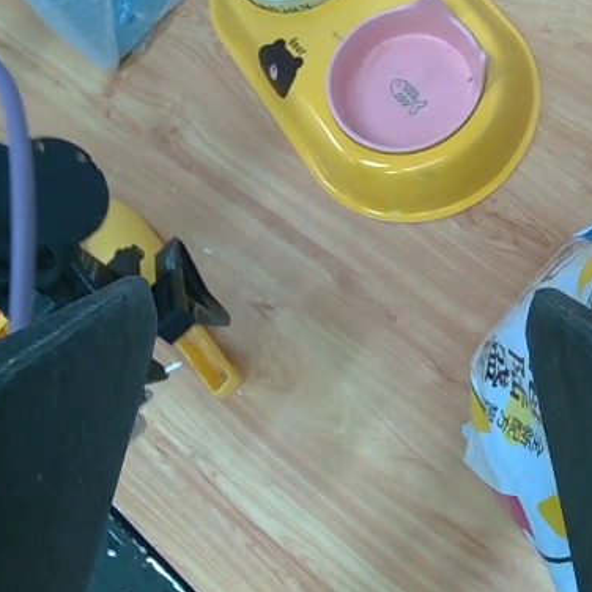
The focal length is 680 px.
Am I right that the pink bowl is wider than 270 millimetres?
=> No.
